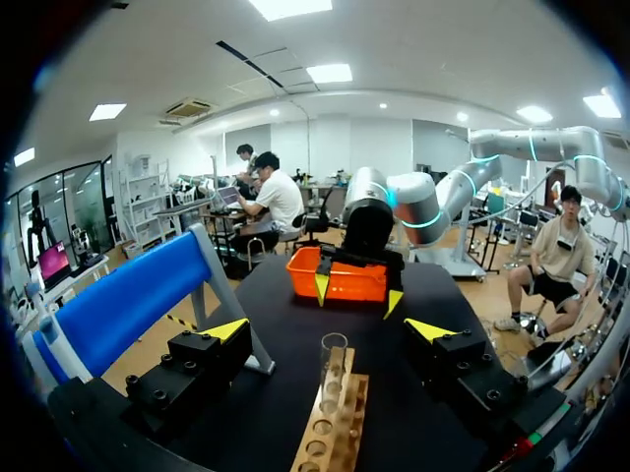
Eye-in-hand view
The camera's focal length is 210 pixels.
[request] What's the difference between how far pixel x=403, y=106 is and how far pixel x=407, y=291 is from the camera?
[reply] About 9.4 feet.
[request] What's the difference between how far pixel x=446, y=109 is and how far pixel x=223, y=248 is from the camera?
[reply] About 2.1 feet.
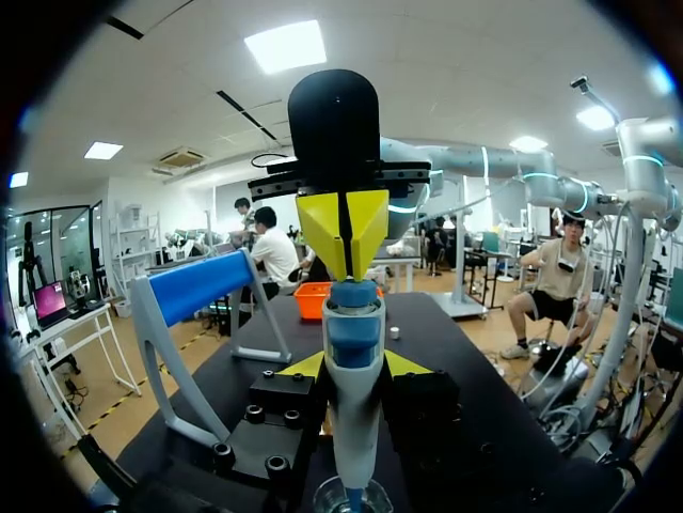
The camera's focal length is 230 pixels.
[request] What's the difference between how far pixel x=494, y=247 is and how far pixel x=267, y=284 is from the camera?
[reply] About 3.2 feet.
[request] What's the difference between how far pixel x=491, y=122 is and how far pixel x=301, y=383 is from the camera?
[reply] About 7.7 feet.
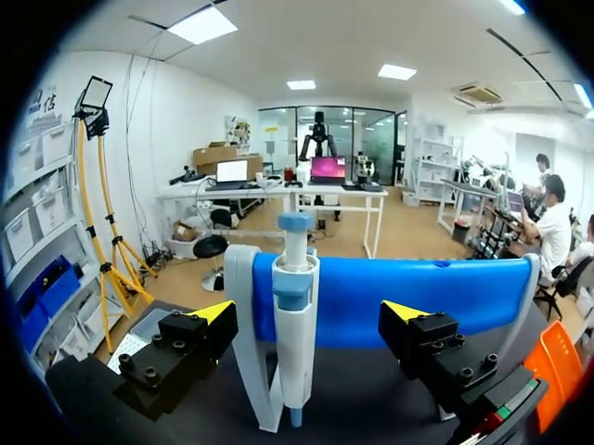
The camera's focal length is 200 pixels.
[request] What's the difference between how far pixel x=431, y=228 is and how far the pipette seen at x=295, y=324 is from the camera?
[reply] About 8.4 feet.
